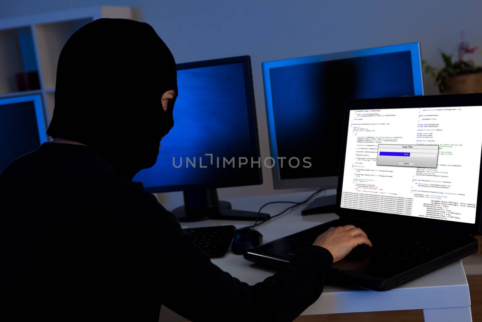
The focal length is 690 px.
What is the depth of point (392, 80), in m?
1.868
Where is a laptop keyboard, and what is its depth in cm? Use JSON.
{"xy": [384, 246], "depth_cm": 144.1}
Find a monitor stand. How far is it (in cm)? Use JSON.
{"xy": [211, 208], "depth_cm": 203.5}
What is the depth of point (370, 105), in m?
1.618
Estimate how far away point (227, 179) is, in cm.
195.5
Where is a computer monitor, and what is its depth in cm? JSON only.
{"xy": [323, 109], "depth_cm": 190.9}
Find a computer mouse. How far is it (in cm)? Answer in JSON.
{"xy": [245, 240], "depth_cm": 158.2}
